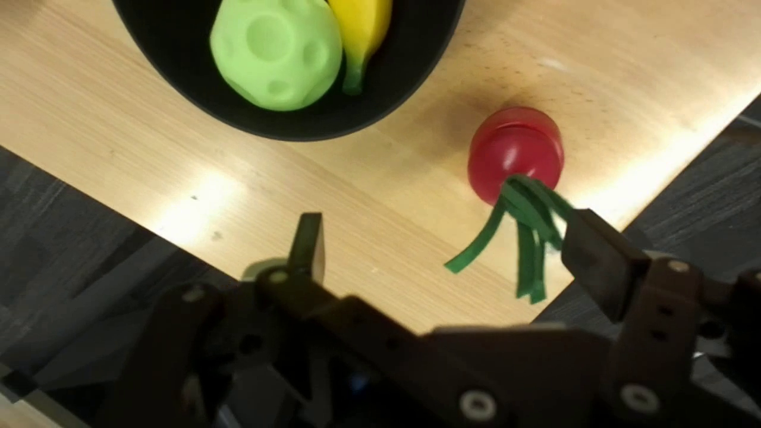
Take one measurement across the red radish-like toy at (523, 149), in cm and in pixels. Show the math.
Real size ≈ 5.0 cm
Endpoints: (467, 165), (562, 139)
Size in the image = √((562 − 467)² + (165 − 139)²) = 98 px
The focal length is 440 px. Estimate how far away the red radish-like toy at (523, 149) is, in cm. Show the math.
Depth = focal length × real size / size in the image = 440 × 5.0 / 98 = 22.4 cm
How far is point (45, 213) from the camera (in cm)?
144.4
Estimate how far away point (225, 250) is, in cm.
33.7
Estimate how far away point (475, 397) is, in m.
0.069
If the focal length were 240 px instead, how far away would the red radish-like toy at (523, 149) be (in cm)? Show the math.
Depth = focal length × real size / size in the image = 240 × 5.0 / 98 = 12.2 cm
